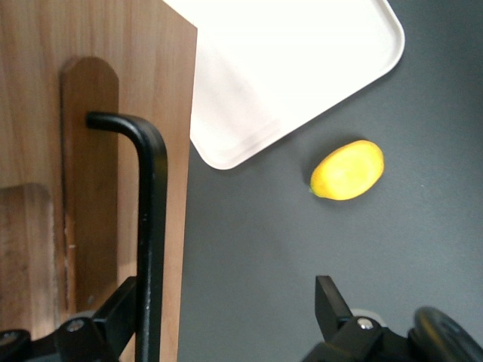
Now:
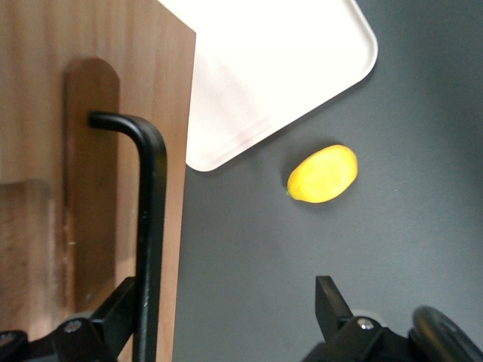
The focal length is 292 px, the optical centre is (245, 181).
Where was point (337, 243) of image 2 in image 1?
[361, 240]
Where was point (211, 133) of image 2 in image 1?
[230, 131]
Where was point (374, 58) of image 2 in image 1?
[401, 49]
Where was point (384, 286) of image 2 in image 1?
[410, 284]
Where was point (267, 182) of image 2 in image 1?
[288, 180]
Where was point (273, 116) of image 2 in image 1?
[294, 112]
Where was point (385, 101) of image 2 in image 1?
[411, 94]
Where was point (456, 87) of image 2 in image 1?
out of view
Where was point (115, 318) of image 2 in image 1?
on the gripper
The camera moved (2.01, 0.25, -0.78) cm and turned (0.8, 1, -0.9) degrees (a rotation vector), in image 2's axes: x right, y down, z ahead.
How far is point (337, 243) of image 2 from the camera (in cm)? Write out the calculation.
In image 1: (361, 240)
Lens distortion: small
Without the rotation = (361, 240) rotated by (-0.8, -1, 0.9) degrees = (355, 246)
Disparity in x = 355 - 337 = 18 px
Pixels from centre = 355 - 245 = 110 px
Depth = (focal length · move right - pixels from centre · move ahead) / disparity = (292 · 2.01 - 110 · (-0.78)) / 18 = (586.92 - (-85.8)) / 18 = 672.72 / 18 = 37.4 cm
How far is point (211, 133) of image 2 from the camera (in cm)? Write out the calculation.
In image 1: (230, 131)
Lens distortion: small
Without the rotation = (230, 131) rotated by (-0.8, -1, 0.9) degrees = (226, 135)
Disparity in x = 226 - 211 = 15 px
Pixels from centre = 226 - 245 = -19 px
Depth = (focal length · move right - pixels from centre · move ahead) / disparity = (292 · 2.01 - (-19) · (-0.78)) / 15 = (586.92 - 14.82) / 15 = 572.1 / 15 = 38.1 cm
